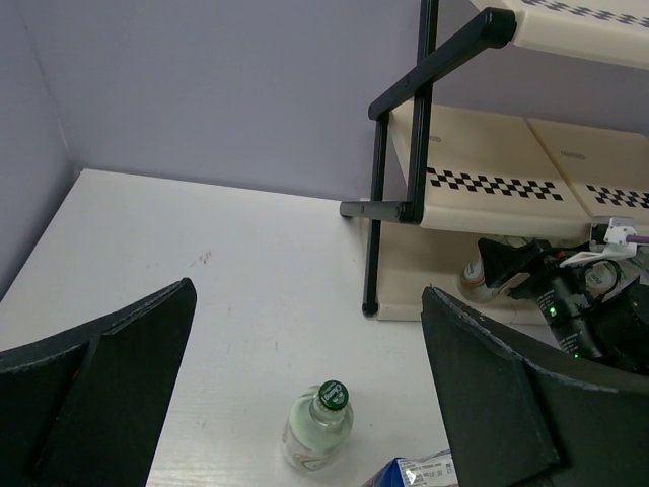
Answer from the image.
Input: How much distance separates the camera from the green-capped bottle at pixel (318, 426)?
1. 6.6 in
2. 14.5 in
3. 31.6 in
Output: 2
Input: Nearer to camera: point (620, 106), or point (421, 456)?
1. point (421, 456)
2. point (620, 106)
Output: 1
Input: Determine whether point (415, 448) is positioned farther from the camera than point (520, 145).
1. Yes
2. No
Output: 2
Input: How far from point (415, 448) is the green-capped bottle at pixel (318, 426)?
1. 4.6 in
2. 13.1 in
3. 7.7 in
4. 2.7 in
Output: 3
